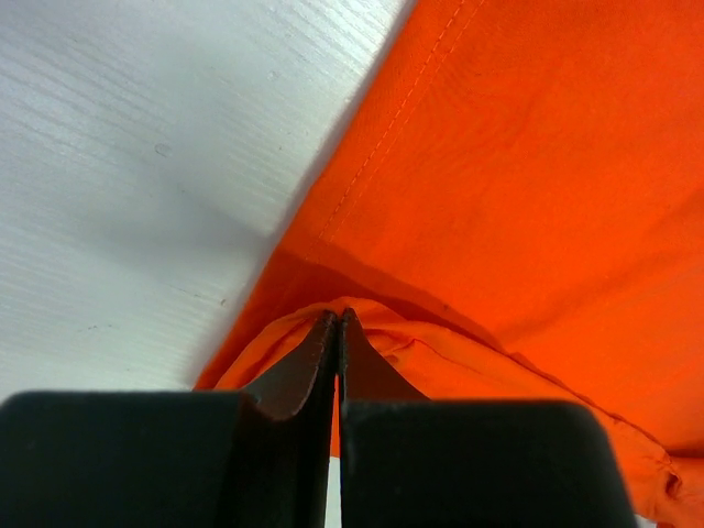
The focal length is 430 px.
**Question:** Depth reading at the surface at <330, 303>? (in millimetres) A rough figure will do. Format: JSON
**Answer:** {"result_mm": 179}

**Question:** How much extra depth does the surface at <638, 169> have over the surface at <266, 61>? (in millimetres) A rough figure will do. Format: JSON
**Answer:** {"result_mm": 65}

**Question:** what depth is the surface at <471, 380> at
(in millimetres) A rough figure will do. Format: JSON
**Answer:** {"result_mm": 233}

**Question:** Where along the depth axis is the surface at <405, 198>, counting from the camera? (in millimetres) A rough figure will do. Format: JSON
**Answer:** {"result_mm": 164}

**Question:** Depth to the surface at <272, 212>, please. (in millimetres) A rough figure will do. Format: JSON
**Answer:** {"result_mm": 152}

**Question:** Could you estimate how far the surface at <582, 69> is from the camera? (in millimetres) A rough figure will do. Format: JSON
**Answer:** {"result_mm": 157}

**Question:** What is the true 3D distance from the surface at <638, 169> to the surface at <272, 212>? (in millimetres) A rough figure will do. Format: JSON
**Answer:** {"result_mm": 163}

